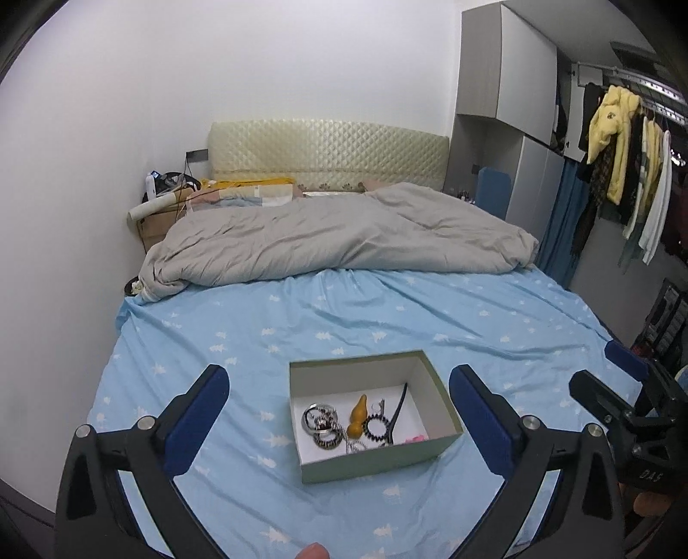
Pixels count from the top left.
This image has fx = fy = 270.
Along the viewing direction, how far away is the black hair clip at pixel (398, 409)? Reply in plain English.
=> Estimated at 459 mm.
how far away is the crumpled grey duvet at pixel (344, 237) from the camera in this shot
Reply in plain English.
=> About 863 mm.
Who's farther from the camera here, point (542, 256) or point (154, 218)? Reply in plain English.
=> Point (542, 256), I'd say.
